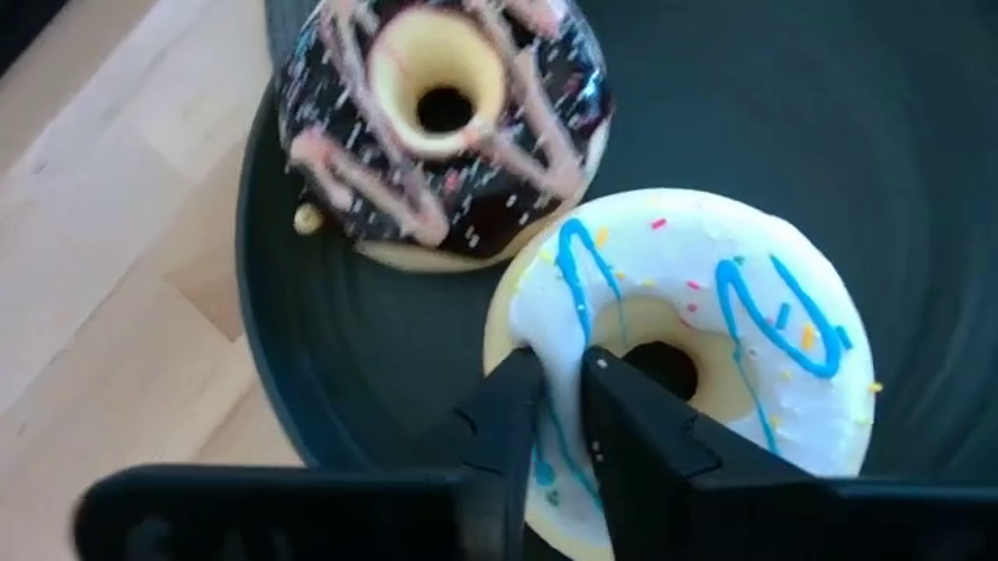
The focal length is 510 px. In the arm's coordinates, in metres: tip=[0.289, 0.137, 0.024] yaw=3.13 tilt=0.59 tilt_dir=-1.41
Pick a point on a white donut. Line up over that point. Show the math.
White donut: at (704, 359)
Going straight down, the gripper lands at: (552, 377)
Gap right in the image ≈ 0.033 m
Gap up in the image ≈ 0.002 m
Image right, in the arm's axes = (cos(yaw), sin(yaw)) = (cos(3.13), sin(3.13)) = (-1.000, 0.012)
Image up, in the arm's axes = (-sin(yaw), cos(yaw)) = (-0.012, -1.000)
Move = gap right × image right + gap up × image up = 0.033 × (-1.000, 0.012) + 0.002 × (-0.012, -1.000) = (-0.033, -0.002) m
New position = tip + move = (0.289, 0.137) + (-0.033, -0.002) = (0.256, 0.135) m
Length of the move = √((-0.033)² + (-0.002)²) = 0.033 m
Already lined up (within 0.02 m)? 0.033 ≥ 0.02, so no
